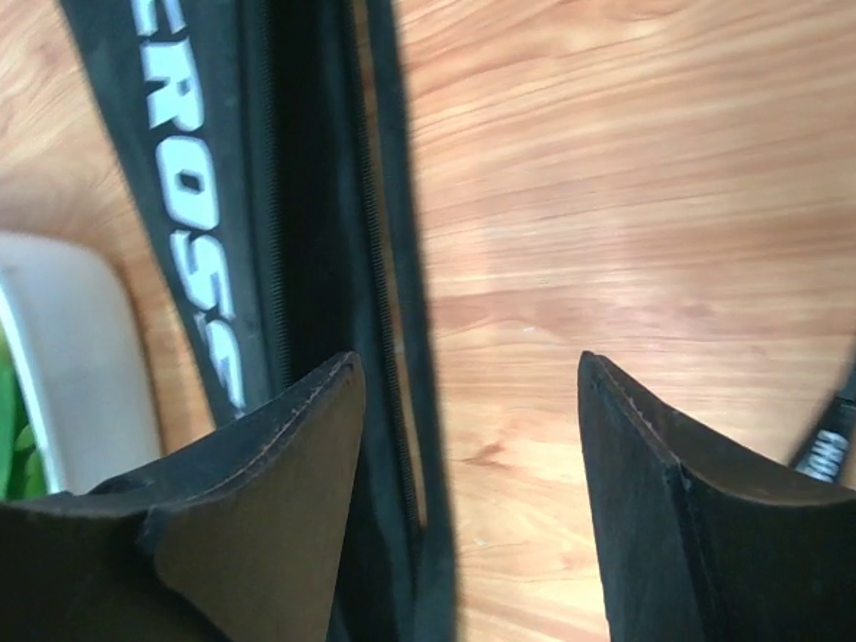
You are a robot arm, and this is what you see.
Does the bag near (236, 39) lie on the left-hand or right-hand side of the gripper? left
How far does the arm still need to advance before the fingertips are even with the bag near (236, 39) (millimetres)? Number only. 158
